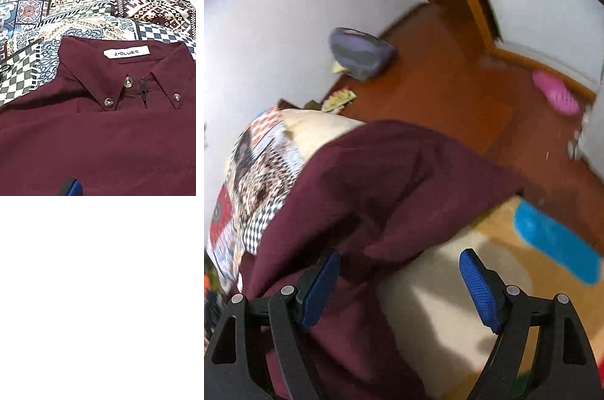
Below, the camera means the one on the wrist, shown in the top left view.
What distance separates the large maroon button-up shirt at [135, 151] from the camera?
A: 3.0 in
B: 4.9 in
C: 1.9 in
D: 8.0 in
D

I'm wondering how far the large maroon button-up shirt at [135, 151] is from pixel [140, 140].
0.6 in

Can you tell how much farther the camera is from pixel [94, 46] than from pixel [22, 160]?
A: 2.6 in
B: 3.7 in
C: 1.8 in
B

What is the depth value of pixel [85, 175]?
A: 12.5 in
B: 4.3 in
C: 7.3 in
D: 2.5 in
C

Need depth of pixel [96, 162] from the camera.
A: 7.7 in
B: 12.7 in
A

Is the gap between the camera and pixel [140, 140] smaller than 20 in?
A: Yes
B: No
A

